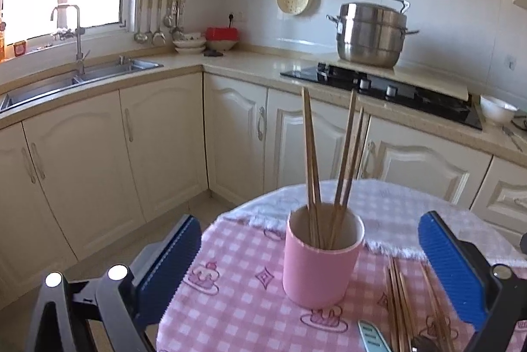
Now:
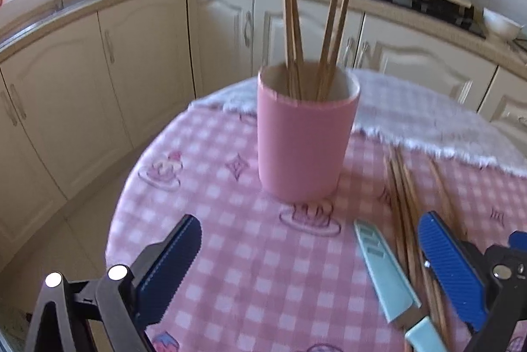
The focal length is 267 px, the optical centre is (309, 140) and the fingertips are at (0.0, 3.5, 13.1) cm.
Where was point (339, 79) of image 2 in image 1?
[349, 218]
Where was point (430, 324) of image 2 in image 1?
out of view
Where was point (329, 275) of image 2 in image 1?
out of view
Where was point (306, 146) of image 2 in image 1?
[323, 275]
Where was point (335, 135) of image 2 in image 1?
[344, 266]
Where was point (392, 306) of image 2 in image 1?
out of view
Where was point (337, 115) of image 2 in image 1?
[347, 256]
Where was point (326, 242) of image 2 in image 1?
[336, 337]
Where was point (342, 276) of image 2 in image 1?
out of view
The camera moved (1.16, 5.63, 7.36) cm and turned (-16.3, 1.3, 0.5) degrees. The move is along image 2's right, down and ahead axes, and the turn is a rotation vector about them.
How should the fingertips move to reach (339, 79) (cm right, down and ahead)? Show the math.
Match in image 1: (349, 218)
Lens distortion: too large to triangulate
Estimated depth ≈ 22.6 cm
Right of the camera = (x − centre x) × depth / focal length = (339 − 309) × 22.6 / 267 = 2.5 cm
Down from the camera = (y − centre y) × depth / focal length = (79 − 140) × 22.6 / 267 = -5.2 cm
Offset = (right, down, depth) − fingertips = (2.5, -5.2, 22.6) − (0.0, 3.5, 13.1) = (2.5, -8.7, 9.5) cm
Between the fingers? no
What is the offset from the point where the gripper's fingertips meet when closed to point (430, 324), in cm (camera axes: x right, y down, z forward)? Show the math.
Match in image 1: out of view, so can't triangulate
Estimated depth ≈ 14.9 cm
Right of the camera ≈ 9.1 cm
Down from the camera ≈ 13.8 cm
Offset = (right, down, depth) − fingertips = (9.1, 13.8, 14.9) − (0.0, 3.5, 13.1) = (9.1, 10.3, 1.8) cm
Between the fingers? no
